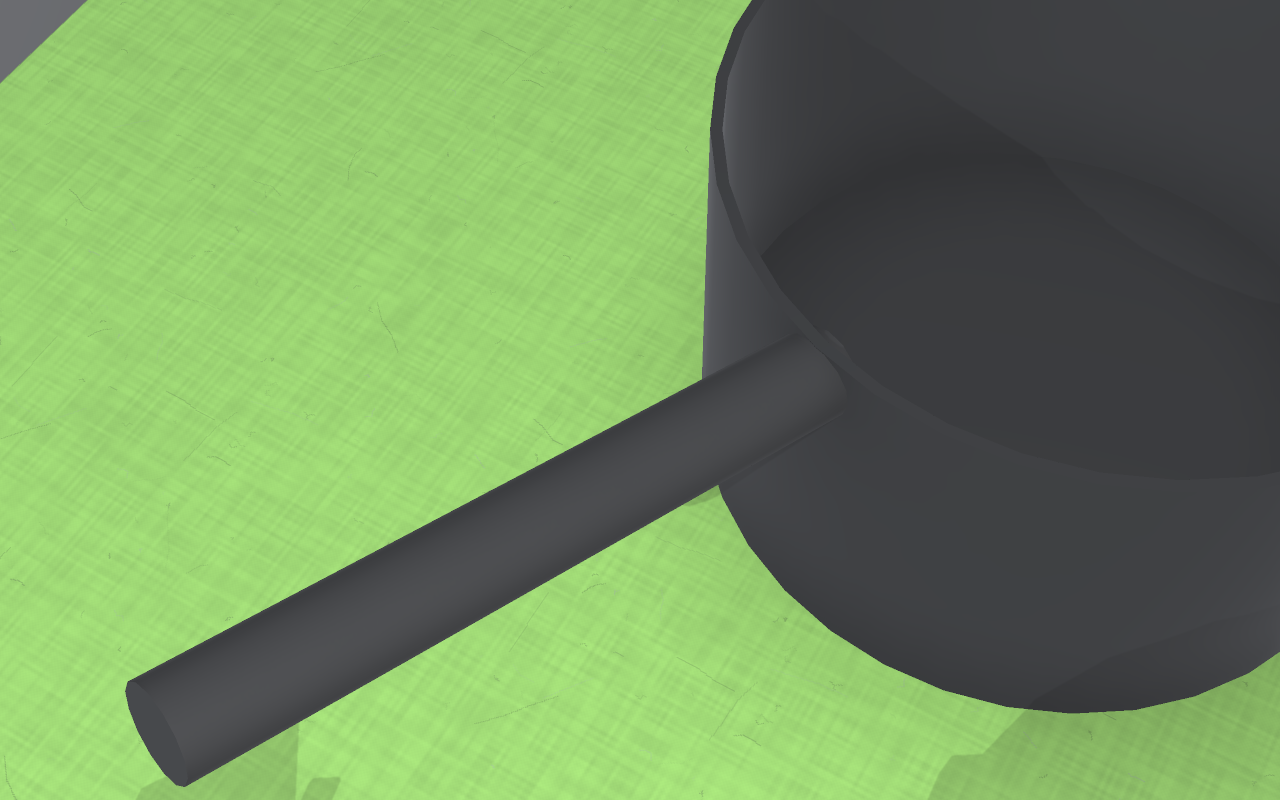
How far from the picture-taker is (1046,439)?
55.7 cm

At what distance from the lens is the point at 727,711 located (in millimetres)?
511

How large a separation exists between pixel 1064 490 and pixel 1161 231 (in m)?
0.204

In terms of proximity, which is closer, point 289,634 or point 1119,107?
point 289,634

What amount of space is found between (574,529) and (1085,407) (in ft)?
0.720

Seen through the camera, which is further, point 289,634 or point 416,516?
point 416,516

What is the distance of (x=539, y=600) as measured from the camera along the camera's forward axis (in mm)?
529

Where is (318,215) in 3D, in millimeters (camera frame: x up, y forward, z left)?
(57, 603, 99)

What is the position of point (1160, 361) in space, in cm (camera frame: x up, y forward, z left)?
(1.1, 57.3, -15.2)

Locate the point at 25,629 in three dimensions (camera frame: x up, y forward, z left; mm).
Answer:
(-61, 521, 163)

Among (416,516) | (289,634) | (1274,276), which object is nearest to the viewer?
(289,634)

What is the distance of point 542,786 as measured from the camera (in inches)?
19.62

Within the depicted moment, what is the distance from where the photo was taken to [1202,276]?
23.27 inches

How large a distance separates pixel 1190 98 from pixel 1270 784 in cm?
20.3

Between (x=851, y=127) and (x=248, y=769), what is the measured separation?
0.835ft

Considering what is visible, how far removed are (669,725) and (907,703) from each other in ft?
0.206

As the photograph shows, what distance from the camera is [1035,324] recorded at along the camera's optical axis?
58.0 cm

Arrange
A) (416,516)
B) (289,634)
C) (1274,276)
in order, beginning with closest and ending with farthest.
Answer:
(289,634), (416,516), (1274,276)

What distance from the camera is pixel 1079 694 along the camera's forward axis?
503 mm

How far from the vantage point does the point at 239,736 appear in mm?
358

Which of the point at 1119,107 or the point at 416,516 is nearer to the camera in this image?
the point at 416,516

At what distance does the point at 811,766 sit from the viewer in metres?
0.503

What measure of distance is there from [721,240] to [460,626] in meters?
0.130
